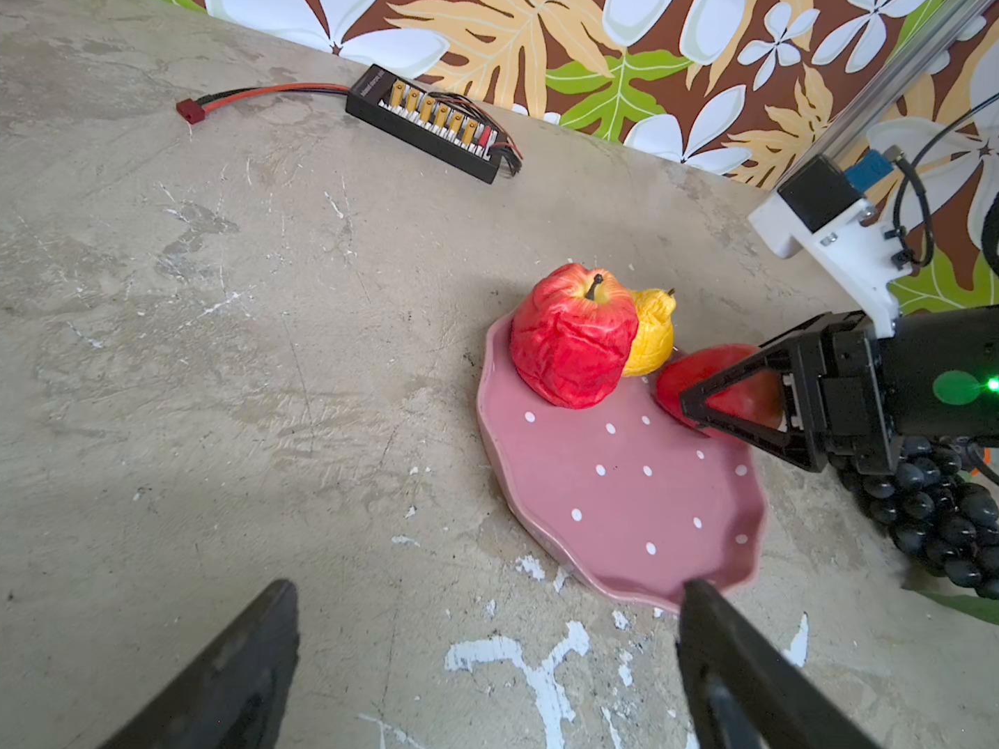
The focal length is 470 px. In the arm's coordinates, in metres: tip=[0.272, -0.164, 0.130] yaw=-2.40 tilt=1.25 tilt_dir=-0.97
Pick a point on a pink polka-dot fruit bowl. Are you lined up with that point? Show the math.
Pink polka-dot fruit bowl: at (639, 497)
Spot straight below the gripper: (363, 701)
Error right in the picture ≈ 0.140 m
Error up in the picture ≈ 0.095 m
Picture right, in the arm's axes = (cos(yaw), sin(yaw)) = (cos(-2.40), sin(-2.40)) = (-0.737, -0.675)
Picture up, in the arm's axes = (-sin(yaw), cos(yaw)) = (0.675, -0.737)
Move = error right * picture right + error up * picture up = 0.140 * (-0.737, -0.675) + 0.095 * (0.675, -0.737) = (-0.039, -0.165) m
Goal = tip + move = (0.272, -0.164) + (-0.039, -0.165) = (0.233, -0.329) m
Distance to move = sqrt((-0.039)^2 + (-0.165)^2) = 0.170 m
Lined up (within 0.02 m)? 0.170 >= 0.02, so no
